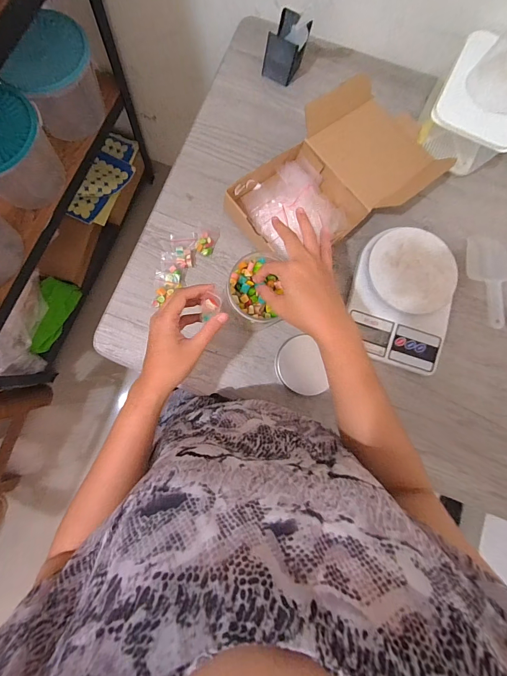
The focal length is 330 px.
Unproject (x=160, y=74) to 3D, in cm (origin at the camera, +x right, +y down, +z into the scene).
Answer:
(-25.9, -73.2, 79.4)

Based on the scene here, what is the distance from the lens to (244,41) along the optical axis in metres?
0.565

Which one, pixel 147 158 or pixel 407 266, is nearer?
pixel 407 266

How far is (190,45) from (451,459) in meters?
0.999

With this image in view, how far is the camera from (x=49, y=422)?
1232 millimetres

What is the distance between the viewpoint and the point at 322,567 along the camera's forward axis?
0.232m

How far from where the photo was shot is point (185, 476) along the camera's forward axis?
0.261m

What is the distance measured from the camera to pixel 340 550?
245mm

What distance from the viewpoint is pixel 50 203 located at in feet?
2.590

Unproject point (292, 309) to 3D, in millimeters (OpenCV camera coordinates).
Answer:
(38, -36, 361)

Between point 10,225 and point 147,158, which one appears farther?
point 147,158

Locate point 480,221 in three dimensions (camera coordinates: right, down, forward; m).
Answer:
(0.380, -0.208, 0.590)

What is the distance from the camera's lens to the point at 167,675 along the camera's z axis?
0.569 ft

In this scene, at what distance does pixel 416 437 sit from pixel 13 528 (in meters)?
1.429

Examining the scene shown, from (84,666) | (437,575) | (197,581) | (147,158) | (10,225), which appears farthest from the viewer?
(147,158)

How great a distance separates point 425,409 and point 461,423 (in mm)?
59

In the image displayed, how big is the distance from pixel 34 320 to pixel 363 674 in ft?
3.755

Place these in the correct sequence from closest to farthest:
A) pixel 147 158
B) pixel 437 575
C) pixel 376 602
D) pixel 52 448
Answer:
pixel 376 602, pixel 437 575, pixel 147 158, pixel 52 448

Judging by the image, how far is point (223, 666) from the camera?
181 millimetres

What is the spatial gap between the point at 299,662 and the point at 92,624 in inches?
4.23

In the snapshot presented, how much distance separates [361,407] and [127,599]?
259mm

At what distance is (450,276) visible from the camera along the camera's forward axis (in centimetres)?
54.3

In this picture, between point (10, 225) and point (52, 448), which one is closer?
point (10, 225)
